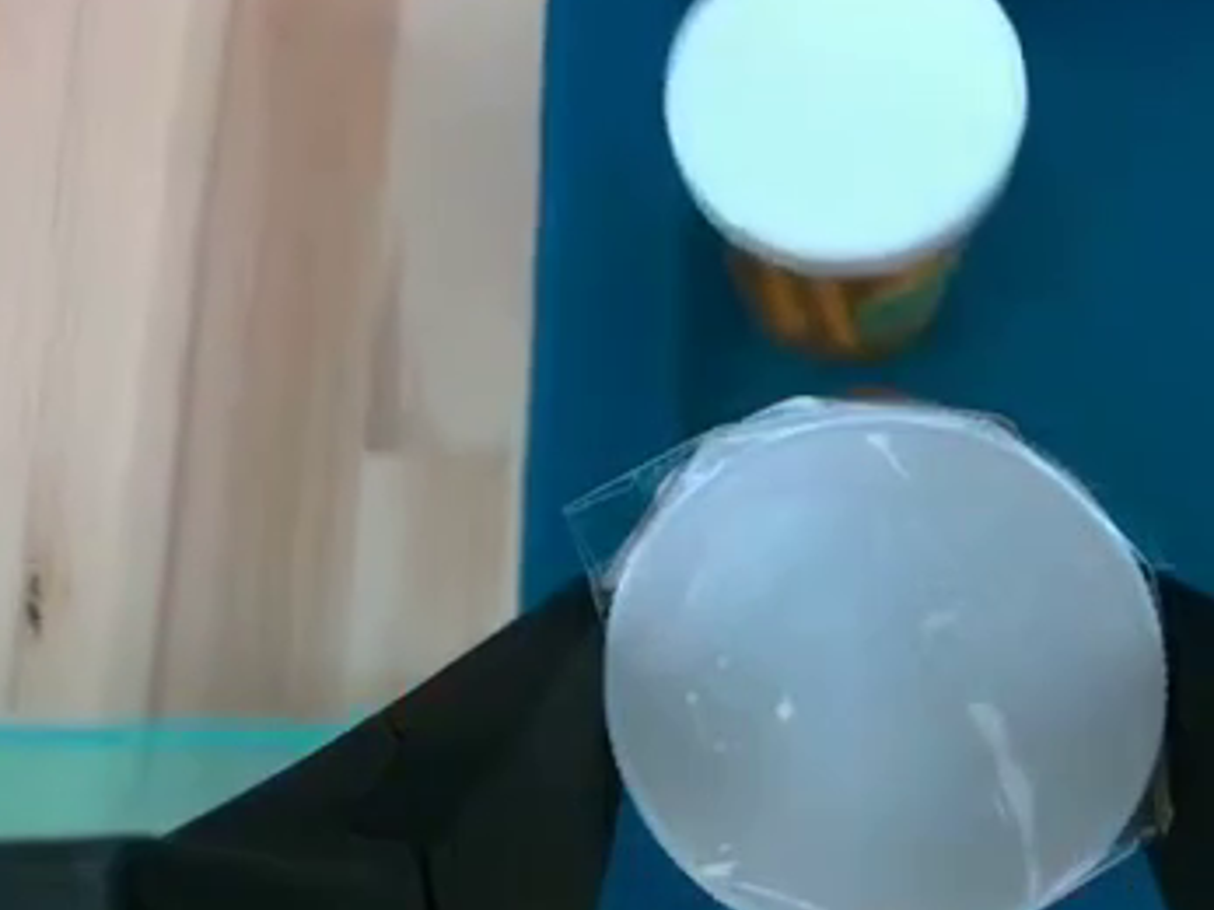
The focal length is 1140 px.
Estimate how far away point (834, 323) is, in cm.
17.1
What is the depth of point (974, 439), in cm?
8.9
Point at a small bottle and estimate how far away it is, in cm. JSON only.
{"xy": [883, 673], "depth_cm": 8.9}
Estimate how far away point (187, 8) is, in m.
0.225
